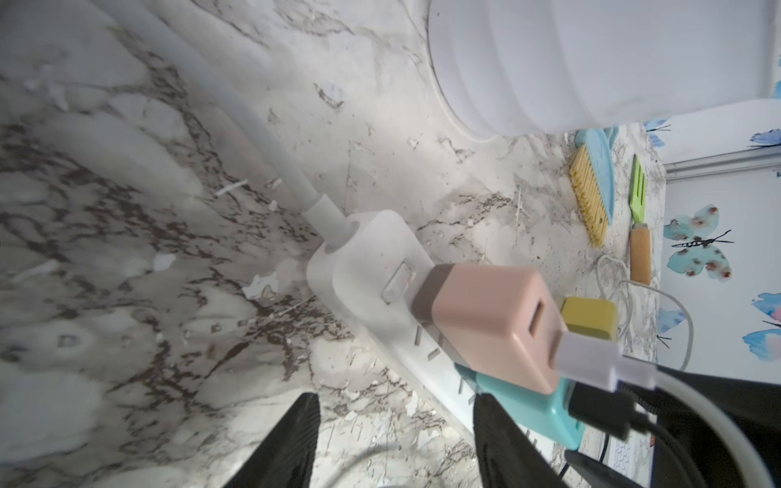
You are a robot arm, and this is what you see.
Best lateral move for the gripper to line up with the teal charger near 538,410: right.
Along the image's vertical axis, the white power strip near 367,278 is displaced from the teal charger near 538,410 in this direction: up.
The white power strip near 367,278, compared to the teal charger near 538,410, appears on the left side in the image.
